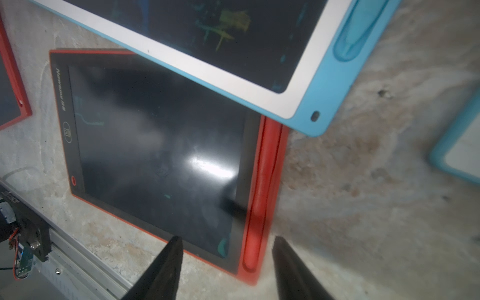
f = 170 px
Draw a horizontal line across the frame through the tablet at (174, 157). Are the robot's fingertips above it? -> no
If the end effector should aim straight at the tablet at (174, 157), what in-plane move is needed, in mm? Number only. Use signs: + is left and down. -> 42, -28
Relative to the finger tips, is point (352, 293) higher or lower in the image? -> lower
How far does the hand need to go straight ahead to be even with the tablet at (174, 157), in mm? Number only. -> 44
